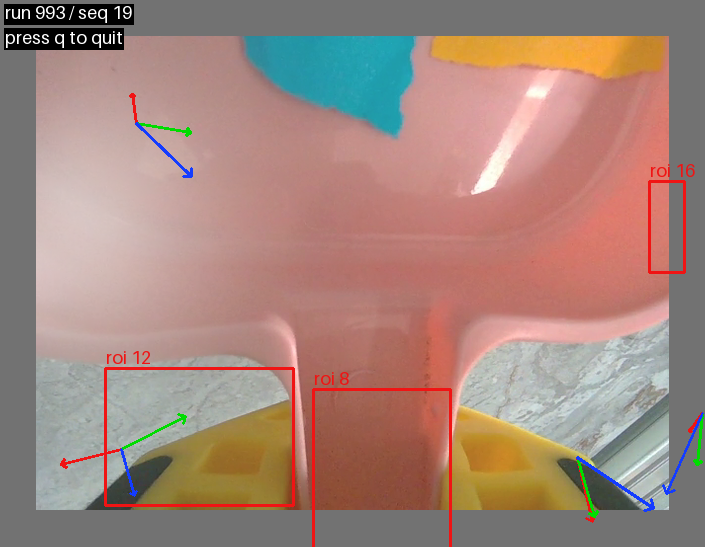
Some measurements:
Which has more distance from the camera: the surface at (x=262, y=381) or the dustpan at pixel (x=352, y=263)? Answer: the surface at (x=262, y=381)
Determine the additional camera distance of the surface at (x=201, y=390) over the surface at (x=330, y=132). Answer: 3.6 centimetres
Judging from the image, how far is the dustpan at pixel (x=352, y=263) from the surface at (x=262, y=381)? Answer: 6.0 centimetres
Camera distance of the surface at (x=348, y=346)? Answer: 6.0 centimetres
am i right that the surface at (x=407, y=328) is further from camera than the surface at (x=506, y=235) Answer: no
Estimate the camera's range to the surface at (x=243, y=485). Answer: 5.8 centimetres
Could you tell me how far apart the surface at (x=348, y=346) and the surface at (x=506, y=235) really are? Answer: 4.7 centimetres
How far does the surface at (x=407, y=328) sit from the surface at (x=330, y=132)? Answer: 4.4 centimetres
